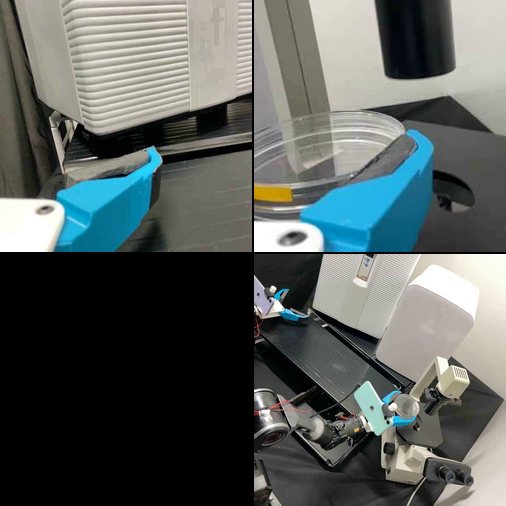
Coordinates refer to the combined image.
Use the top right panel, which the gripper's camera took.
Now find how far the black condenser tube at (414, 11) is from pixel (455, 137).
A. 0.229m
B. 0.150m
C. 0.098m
B
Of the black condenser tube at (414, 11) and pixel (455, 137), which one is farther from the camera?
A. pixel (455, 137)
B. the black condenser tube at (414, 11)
A
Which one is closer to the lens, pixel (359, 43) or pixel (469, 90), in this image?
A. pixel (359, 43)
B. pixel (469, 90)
B
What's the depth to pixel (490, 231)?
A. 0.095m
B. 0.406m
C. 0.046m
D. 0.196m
D
